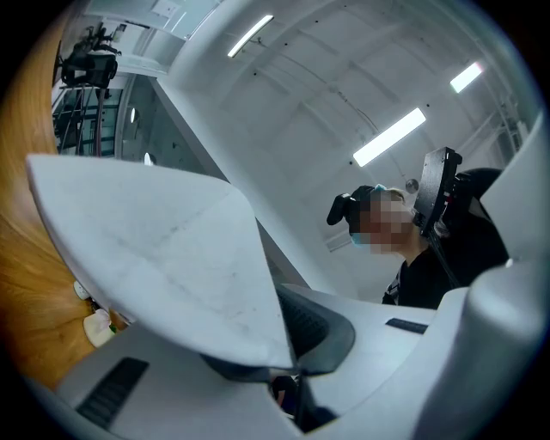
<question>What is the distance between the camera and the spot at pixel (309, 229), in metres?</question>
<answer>2.33 m</answer>
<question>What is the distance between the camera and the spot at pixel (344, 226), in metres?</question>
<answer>2.23 m</answer>
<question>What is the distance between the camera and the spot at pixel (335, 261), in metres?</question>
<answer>2.30 m</answer>
